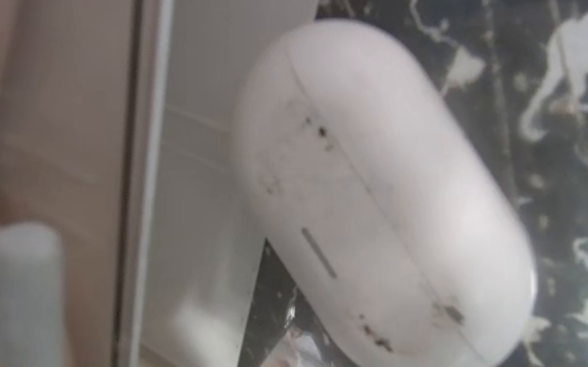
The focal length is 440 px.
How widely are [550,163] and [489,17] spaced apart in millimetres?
27

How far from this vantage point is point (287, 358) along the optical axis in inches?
4.74

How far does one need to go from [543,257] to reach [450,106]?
0.110 ft

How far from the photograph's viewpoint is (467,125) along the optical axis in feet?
0.293

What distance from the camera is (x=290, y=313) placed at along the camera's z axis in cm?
11.6

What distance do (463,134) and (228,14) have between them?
57 millimetres

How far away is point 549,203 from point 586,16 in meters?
0.030

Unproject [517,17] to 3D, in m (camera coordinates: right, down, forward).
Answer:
(0.039, -0.026, 0.083)

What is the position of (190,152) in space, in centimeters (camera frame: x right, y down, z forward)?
(-2.8, -0.7, 11.9)

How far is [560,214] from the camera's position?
85 millimetres

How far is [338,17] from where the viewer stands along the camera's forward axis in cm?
9.5

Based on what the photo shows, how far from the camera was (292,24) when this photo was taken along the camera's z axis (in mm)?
99

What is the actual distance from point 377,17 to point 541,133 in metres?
0.037

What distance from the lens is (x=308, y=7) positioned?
97mm

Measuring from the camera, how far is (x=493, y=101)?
8.7cm

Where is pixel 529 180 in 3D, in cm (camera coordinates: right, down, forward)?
(4.5, 0.0, 8.7)

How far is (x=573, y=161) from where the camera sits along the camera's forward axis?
83 mm
